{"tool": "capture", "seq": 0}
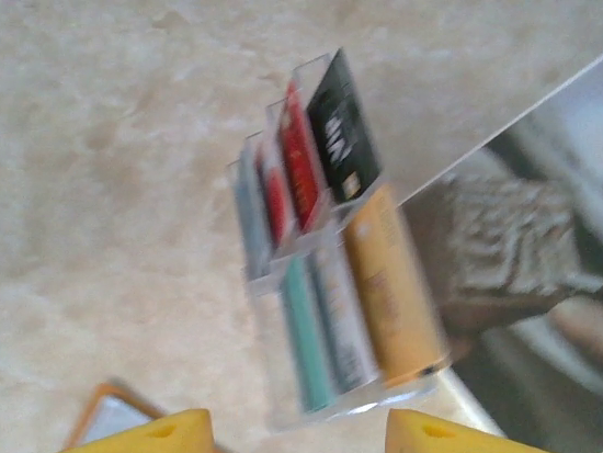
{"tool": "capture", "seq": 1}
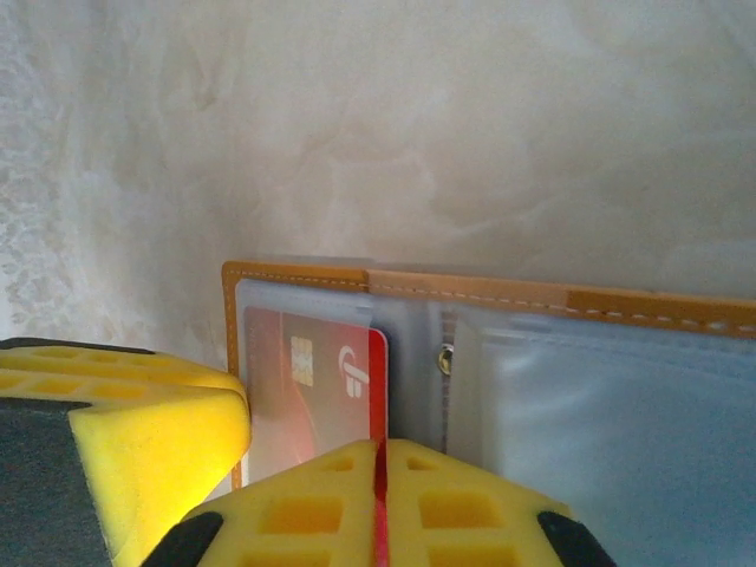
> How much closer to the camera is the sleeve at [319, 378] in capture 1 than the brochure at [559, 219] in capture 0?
5.3 inches.
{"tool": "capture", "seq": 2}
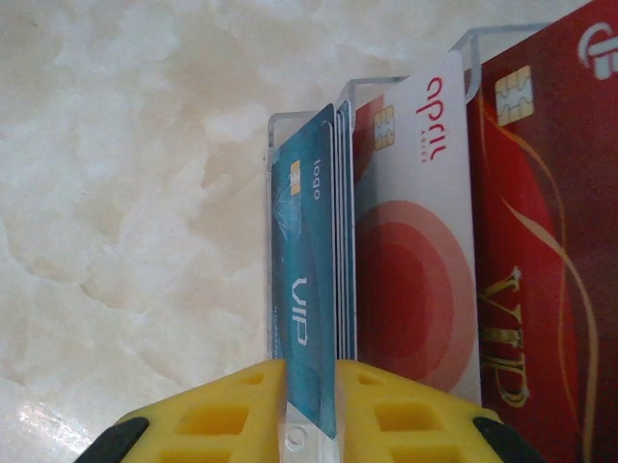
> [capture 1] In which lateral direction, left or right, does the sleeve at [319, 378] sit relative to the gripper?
Left.
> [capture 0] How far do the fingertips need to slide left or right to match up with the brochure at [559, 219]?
6.0 inches right.
